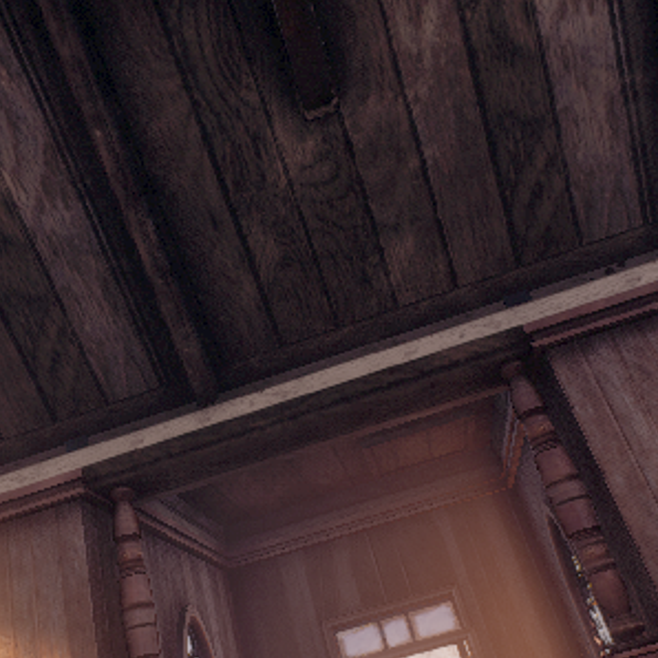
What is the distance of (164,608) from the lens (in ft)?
21.3

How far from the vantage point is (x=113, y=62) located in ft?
16.6

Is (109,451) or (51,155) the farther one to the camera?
(109,451)

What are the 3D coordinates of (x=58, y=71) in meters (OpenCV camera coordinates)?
(-1.95, -1.82, 5.06)

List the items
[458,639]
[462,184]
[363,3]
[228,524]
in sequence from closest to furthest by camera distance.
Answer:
[363,3] < [462,184] < [458,639] < [228,524]

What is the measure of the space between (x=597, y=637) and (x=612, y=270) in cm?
352

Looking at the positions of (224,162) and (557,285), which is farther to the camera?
(557,285)

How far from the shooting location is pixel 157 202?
536 centimetres

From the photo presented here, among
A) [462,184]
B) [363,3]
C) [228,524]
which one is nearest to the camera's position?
[363,3]

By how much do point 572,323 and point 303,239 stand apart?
212 centimetres

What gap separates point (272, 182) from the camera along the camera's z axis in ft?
17.7

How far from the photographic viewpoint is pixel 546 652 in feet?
26.3

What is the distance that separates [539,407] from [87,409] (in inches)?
142

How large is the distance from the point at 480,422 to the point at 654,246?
319cm

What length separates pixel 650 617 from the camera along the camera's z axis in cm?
488

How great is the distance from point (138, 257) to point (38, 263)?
0.78 meters

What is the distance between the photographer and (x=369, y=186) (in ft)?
17.9

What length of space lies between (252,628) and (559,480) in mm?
5203

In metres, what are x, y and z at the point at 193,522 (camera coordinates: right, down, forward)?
(-1.60, 2.28, 8.03)

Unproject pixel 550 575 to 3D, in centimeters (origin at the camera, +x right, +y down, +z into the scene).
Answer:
(255, 288, 823)

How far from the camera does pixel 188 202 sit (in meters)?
5.38

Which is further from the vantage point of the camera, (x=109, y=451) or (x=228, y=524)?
(x=228, y=524)

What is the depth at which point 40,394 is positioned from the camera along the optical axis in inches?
225
